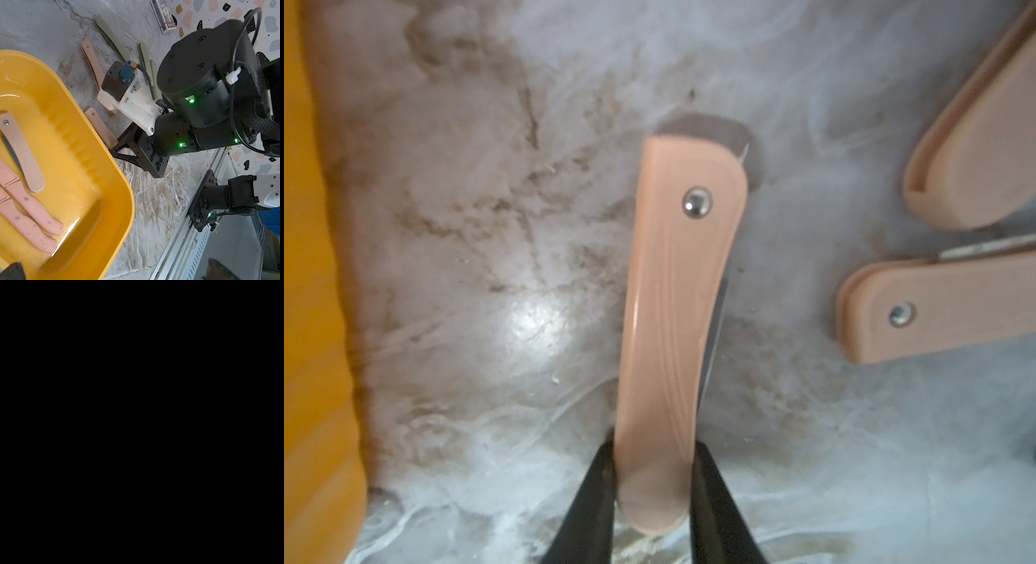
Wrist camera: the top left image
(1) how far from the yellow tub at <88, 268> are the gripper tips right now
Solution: It's 6.0 in.
